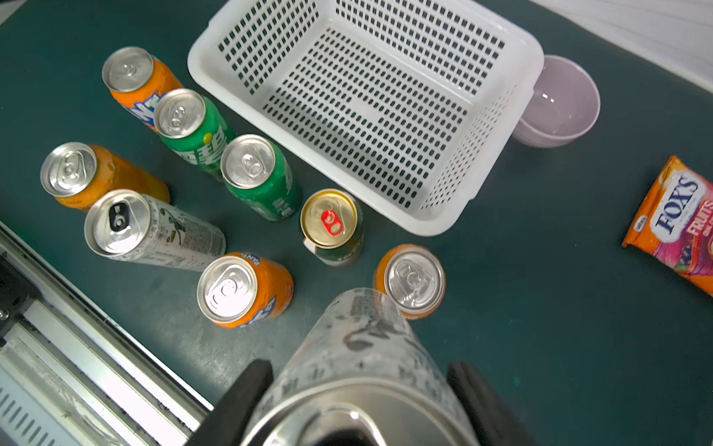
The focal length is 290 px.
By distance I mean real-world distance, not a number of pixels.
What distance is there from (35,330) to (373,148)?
19.21 inches

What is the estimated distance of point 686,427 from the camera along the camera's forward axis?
0.355m

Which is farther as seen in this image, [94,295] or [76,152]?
[94,295]

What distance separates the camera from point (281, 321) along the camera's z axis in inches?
14.72

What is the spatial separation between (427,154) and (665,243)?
31.8 centimetres

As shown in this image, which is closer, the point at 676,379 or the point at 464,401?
the point at 464,401

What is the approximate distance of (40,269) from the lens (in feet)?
1.266

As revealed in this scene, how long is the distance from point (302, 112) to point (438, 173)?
21.8cm

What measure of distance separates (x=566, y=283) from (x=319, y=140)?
38.1 cm

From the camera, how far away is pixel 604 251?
0.401m

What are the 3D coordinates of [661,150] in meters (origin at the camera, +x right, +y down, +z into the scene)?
(0.454, -0.101, 0.437)

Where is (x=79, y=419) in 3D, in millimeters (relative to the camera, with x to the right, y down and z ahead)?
(-318, 209, 339)

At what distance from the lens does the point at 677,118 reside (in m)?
0.450

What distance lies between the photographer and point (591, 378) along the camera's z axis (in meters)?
0.365

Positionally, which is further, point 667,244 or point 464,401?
point 667,244

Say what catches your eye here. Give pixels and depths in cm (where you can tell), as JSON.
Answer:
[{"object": "slim silver can", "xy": [351, 332]}, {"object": "orange can", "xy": [412, 280], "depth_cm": 27.2}]

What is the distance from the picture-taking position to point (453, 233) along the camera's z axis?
1.321 ft

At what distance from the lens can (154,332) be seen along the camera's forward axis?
0.368 meters
